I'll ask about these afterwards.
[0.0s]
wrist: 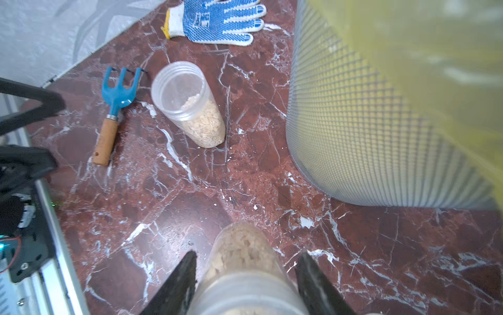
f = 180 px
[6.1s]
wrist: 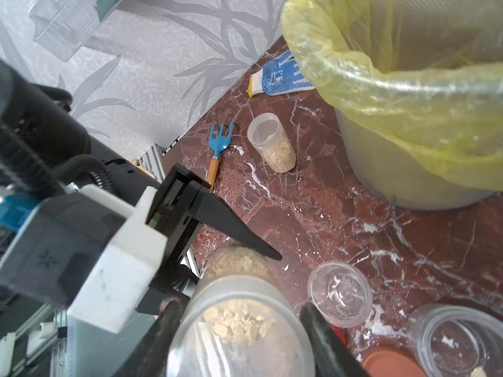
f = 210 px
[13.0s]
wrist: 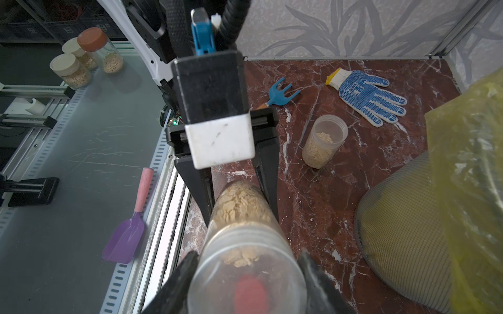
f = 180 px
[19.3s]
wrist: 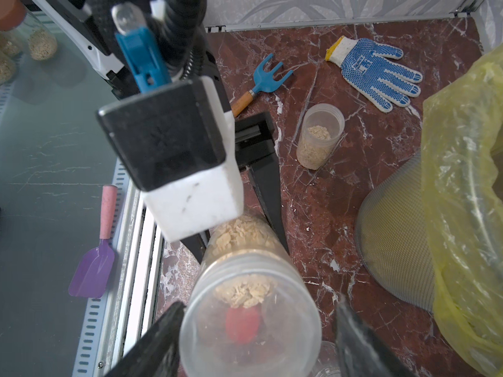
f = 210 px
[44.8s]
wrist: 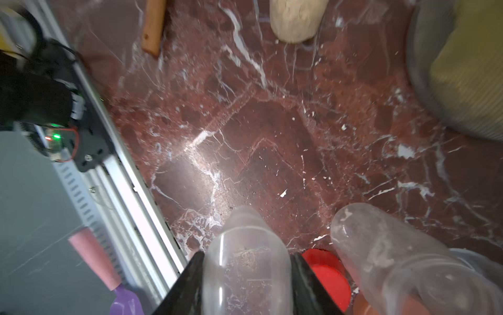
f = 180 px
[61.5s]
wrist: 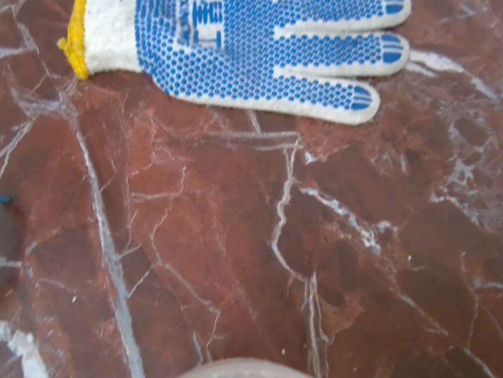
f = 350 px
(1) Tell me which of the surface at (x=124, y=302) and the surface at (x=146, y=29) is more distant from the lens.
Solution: the surface at (x=146, y=29)
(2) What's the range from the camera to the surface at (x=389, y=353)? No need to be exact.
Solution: roughly 178 mm
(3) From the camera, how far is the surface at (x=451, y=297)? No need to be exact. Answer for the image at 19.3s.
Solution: roughly 178 mm
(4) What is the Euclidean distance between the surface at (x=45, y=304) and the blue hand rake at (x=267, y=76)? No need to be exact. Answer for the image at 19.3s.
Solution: roughly 638 mm
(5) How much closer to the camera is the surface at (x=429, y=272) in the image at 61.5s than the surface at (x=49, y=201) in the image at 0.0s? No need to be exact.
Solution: 131 mm
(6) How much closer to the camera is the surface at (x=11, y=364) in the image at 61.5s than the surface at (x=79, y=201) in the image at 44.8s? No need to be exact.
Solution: 126 mm
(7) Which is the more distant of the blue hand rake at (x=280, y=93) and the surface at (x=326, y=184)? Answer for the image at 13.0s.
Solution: the blue hand rake at (x=280, y=93)
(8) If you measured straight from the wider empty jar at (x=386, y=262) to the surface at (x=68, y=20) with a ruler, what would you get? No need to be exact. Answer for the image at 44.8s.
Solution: roughly 506 mm
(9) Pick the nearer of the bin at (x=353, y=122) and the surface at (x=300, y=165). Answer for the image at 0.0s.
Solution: the bin at (x=353, y=122)
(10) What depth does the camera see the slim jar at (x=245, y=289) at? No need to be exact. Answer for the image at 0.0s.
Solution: roughly 62 mm
